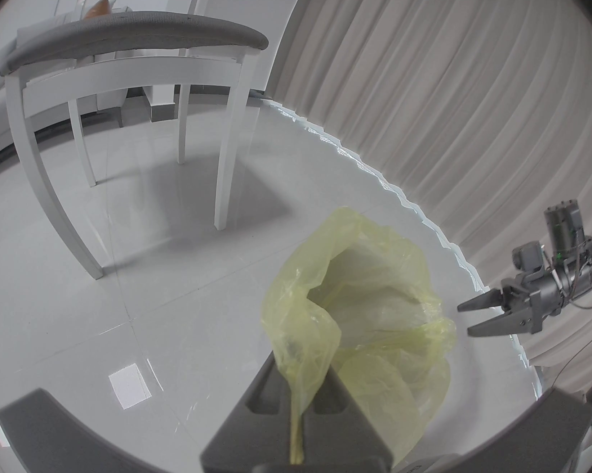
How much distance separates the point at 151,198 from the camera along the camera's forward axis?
0.469 metres

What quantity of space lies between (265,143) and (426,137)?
3.247 feet

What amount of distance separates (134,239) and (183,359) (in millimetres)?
314

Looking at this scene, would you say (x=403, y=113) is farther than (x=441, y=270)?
Yes

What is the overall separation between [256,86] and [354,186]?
1.607 metres

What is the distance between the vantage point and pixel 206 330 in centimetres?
32.2

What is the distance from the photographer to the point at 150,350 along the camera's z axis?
0.254 meters

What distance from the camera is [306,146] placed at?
3.792 ft

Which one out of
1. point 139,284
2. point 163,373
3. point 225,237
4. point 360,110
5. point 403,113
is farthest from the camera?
point 360,110

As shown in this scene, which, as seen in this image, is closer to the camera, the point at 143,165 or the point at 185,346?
the point at 185,346

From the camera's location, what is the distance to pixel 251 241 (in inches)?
19.94

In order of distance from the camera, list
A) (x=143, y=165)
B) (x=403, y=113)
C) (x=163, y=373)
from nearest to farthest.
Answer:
1. (x=163, y=373)
2. (x=143, y=165)
3. (x=403, y=113)

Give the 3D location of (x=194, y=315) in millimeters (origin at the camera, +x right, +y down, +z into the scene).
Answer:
(-207, 160, 333)

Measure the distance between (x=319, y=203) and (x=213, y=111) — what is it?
104.9 centimetres

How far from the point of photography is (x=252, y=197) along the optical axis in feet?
2.054

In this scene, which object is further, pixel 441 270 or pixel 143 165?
pixel 441 270

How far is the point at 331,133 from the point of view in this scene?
56.05 inches

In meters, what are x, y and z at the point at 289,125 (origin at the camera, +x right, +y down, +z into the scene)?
(-0.051, -0.896, 1.375)

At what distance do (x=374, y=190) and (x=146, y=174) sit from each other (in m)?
1.153

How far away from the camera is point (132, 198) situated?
1.458ft

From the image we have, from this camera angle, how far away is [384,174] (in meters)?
1.248

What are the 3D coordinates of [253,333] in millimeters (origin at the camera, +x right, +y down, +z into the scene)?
(-87, 203, 354)

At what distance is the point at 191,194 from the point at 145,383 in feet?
1.695
